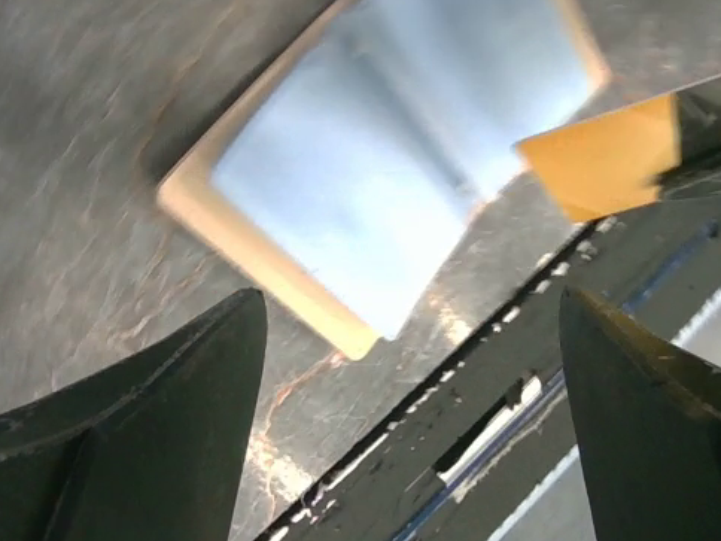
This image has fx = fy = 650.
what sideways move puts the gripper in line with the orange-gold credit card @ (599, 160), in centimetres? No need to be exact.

right 5 cm

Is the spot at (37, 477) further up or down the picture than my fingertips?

down

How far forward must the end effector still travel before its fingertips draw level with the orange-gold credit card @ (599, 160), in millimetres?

around 34 mm

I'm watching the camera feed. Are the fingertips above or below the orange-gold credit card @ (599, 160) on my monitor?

below

